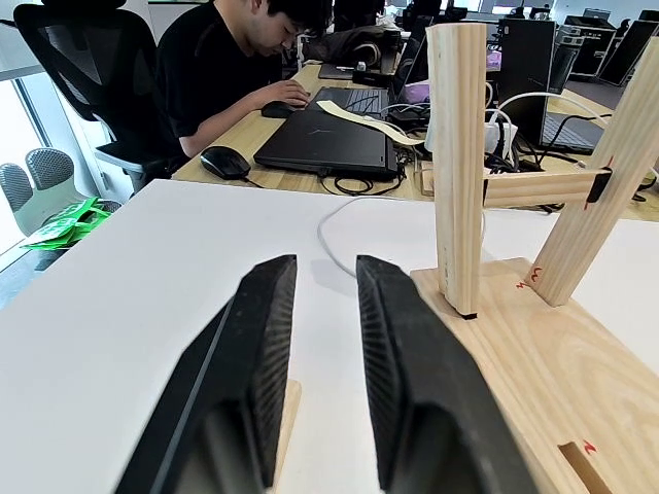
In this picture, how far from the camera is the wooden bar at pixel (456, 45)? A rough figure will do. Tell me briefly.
In this image, the depth of the wooden bar at pixel (456, 45) is roughly 18 centimetres.
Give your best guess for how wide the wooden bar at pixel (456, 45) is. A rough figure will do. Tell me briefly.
To grasp the wooden bar at pixel (456, 45), the gripper must open about 3 centimetres.
